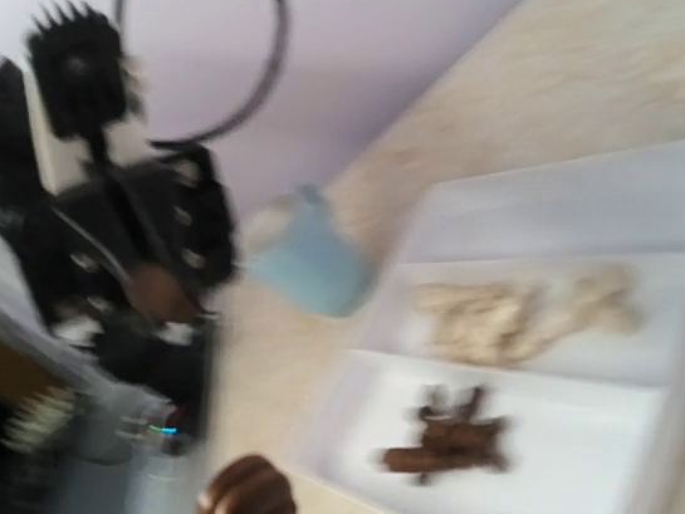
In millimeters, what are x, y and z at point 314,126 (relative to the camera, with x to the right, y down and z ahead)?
(-35, -169, 819)

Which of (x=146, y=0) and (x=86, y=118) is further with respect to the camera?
(x=146, y=0)

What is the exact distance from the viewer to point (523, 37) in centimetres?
67.5

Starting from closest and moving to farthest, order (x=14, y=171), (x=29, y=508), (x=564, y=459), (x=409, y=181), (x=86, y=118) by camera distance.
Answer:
1. (x=86, y=118)
2. (x=14, y=171)
3. (x=564, y=459)
4. (x=409, y=181)
5. (x=29, y=508)

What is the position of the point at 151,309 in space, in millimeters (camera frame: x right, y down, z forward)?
(-59, 16, 192)

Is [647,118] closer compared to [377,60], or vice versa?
[647,118]

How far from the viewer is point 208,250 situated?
0.302m

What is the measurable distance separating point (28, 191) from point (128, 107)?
0.325 ft

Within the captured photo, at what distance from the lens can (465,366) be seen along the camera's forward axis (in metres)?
0.398

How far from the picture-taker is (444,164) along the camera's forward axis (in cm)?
63.6

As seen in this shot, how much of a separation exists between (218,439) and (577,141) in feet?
1.428

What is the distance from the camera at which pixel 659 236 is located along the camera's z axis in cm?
37.9

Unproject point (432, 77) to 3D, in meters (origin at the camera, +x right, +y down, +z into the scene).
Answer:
(0.117, -0.230, 0.803)

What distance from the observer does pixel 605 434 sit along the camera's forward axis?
0.326 meters

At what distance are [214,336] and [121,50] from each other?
57.8 centimetres

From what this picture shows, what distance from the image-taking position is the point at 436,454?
15.17 inches

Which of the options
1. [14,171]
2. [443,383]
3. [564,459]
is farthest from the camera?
[443,383]

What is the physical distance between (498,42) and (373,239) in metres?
0.282

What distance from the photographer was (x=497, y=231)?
1.655 feet

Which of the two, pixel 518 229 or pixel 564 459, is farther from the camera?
pixel 518 229

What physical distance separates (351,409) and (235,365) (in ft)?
0.771

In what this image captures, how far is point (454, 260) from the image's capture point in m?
0.523

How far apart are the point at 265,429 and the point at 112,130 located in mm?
361
